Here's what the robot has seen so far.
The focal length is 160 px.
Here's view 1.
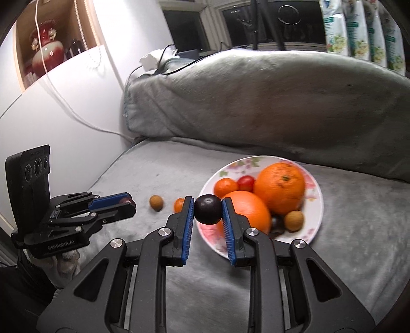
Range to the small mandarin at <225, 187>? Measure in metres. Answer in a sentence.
The distance between the camera and the small mandarin at <225, 187> comes out to 0.214 meters.
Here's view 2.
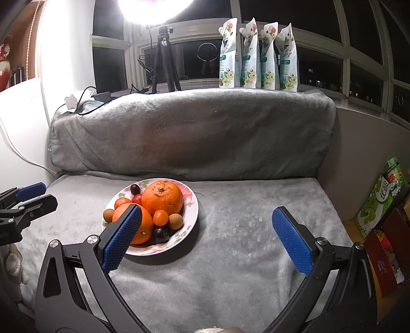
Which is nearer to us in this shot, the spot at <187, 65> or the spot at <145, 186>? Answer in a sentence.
Of the spot at <187, 65> and the spot at <145, 186>, the shallower in depth is the spot at <145, 186>.
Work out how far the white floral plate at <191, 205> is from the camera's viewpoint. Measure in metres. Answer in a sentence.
The estimated depth of the white floral plate at <191, 205> from the camera is 0.261 meters.
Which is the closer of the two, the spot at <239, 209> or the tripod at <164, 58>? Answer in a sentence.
In the comparison between the spot at <239, 209> and the tripod at <164, 58>, the closer to the camera is the spot at <239, 209>.
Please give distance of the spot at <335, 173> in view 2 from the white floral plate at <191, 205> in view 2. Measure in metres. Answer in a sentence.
Taking depth into account, the spot at <335, 173> in view 2 and the white floral plate at <191, 205> in view 2 are 0.381 meters apart.
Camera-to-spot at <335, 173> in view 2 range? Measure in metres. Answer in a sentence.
Relative to the camera, the spot at <335, 173> in view 2 sits at a depth of 0.321 meters.
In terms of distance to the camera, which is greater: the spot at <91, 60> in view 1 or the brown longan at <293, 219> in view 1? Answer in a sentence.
Between the spot at <91, 60> in view 1 and the brown longan at <293, 219> in view 1, the one lying at greater depth is the spot at <91, 60> in view 1.
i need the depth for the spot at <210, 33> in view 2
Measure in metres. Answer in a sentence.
The camera is separated from the spot at <210, 33> in view 2 by 0.747 meters.
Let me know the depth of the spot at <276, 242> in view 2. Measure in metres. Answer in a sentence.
The distance from the camera to the spot at <276, 242> in view 2 is 0.202 meters.
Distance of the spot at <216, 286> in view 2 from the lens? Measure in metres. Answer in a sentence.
Relative to the camera, the spot at <216, 286> in view 2 sits at a depth of 0.154 meters.
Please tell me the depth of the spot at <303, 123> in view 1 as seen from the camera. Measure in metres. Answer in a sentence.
Looking through the camera, the spot at <303, 123> in view 1 is about 0.210 meters away.
